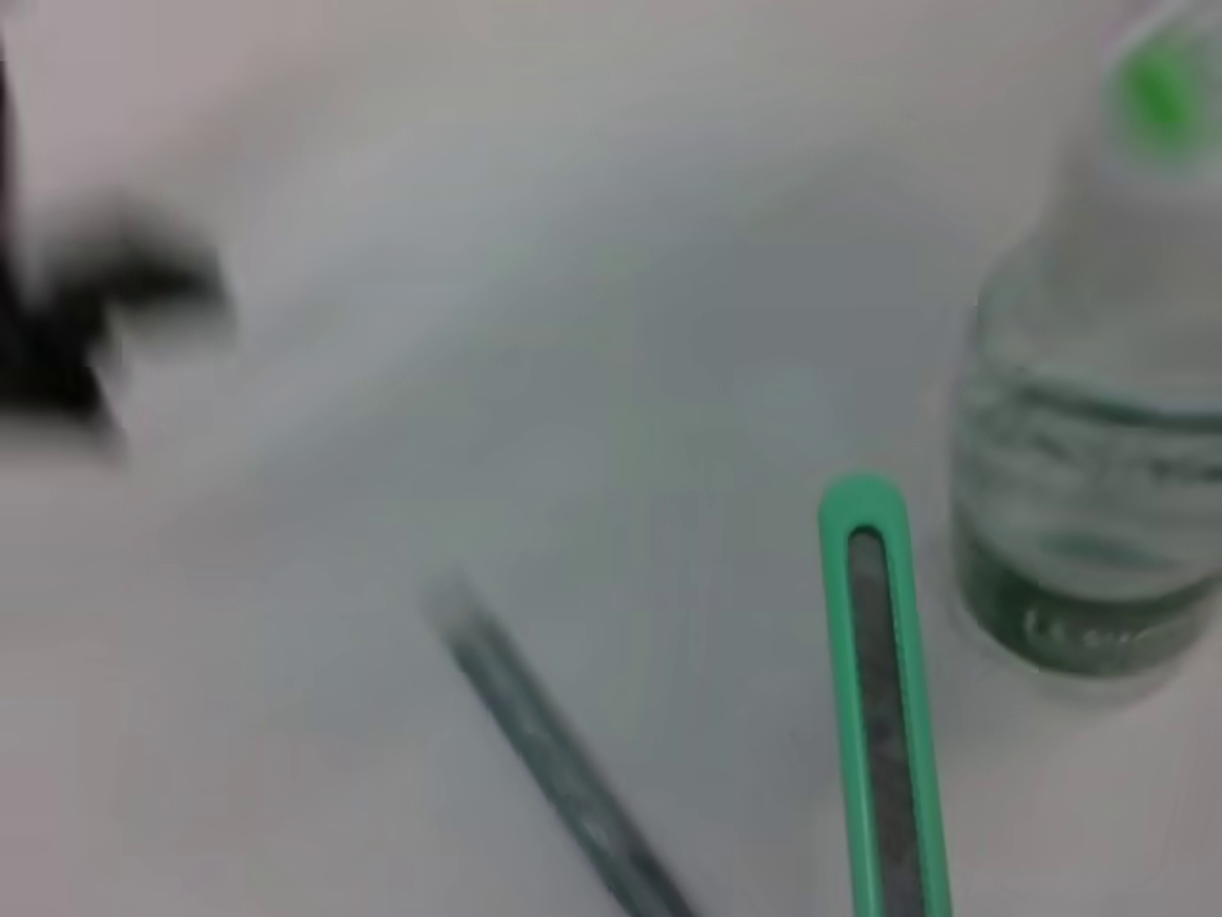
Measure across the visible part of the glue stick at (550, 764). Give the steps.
Physical size ≈ 1.6 cm
Edge pixels: (533, 777), (580, 745)
Size in the image = √((580 − 533)² + (777 − 745)²) = 57 px
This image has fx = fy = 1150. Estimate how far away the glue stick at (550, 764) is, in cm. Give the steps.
Depth = focal length × physical size / size in the image = 1150 × 1.6 / 57 = 32.3 cm
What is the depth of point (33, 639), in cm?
39.2
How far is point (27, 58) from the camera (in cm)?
51.7
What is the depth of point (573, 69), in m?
0.43
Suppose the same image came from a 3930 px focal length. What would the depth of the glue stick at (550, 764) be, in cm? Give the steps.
Depth = focal length × physical size / size in the image = 3930 × 1.6 / 57 = 110.3 cm
